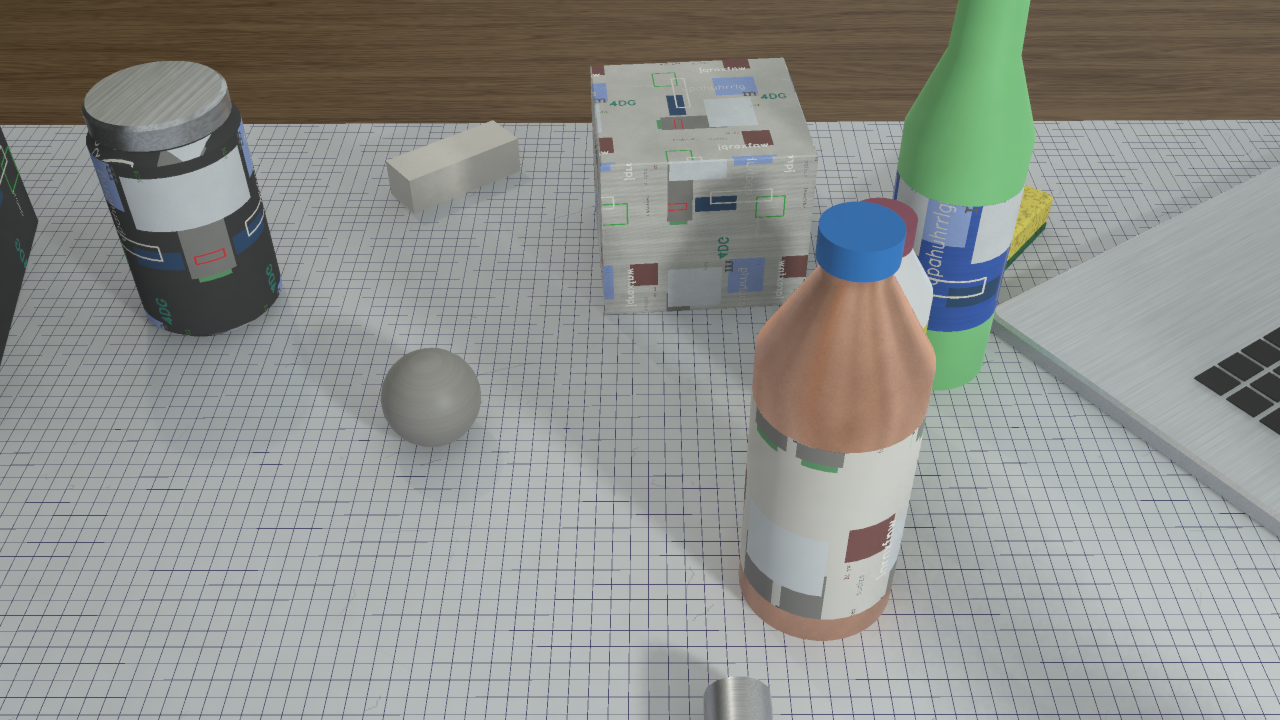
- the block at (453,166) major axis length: 8.6 cm
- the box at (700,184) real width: 11.5 cm
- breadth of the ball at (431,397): 4.7 cm
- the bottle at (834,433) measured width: 6.4 cm
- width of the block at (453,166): 3.6 cm
